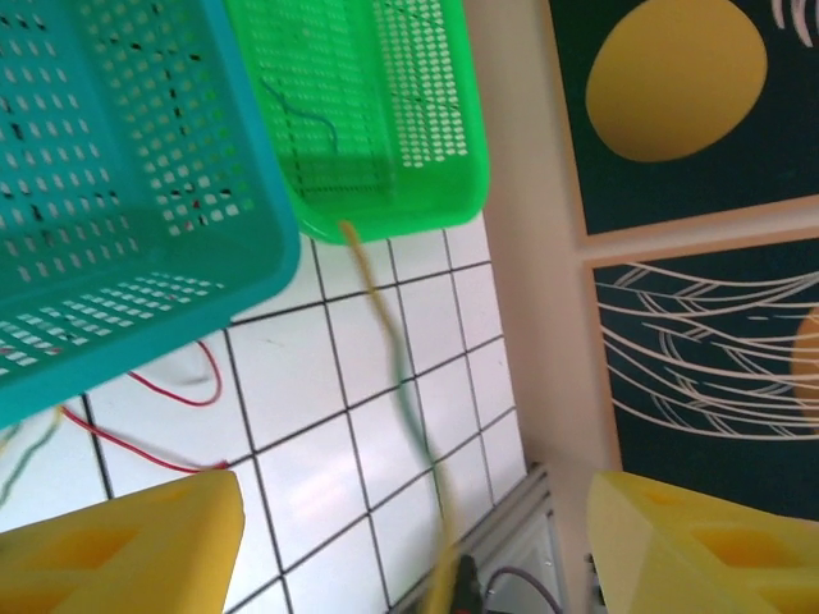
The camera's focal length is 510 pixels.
(1) The teal basket at pixel (149, 223) must be brought in line with the gripper. Does it move left or right in the image?
Solution: right
(2) Which vertical direction in the image is the teal basket at pixel (149, 223) from the tile at pixel (283, 352)? Answer up or down.
Solution: up
(3) Across the image, toward the tile at pixel (283, 352), which way does the teal basket at pixel (149, 223) need to go? Left or right?
Solution: right
